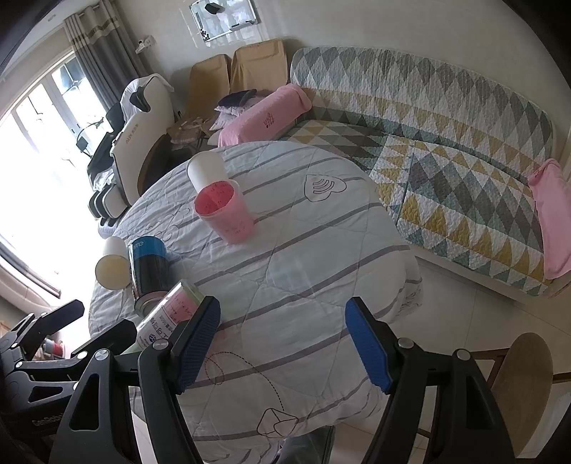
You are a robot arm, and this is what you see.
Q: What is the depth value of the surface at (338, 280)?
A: 23.5 cm
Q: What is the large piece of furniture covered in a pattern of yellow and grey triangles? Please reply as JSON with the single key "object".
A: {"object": "sofa"}
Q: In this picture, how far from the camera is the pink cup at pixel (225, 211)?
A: 25.4 cm
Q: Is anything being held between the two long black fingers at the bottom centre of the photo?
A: No, nothing is being held between those two fingers.
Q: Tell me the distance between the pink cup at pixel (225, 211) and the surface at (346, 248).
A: 15.0 cm
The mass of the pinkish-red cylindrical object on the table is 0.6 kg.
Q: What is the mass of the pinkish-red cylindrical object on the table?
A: 0.6 kg
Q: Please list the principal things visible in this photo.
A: The photo shows a table with several cylindrical objects and a small pack on it, black gripper parts, a patterned sofa, pink cushion-like items, chairs and a window with curtains.
